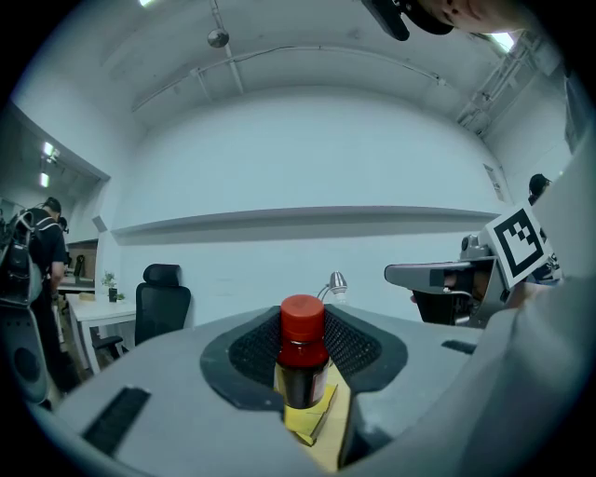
depth from camera for point (363, 287)
Use cm.
=> Around 85.3 cm.
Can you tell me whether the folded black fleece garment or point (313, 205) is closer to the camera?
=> Folded black fleece garment not visible.
What is the distance between the camera and the red cap, in cm?
=> Around 8.5 cm.
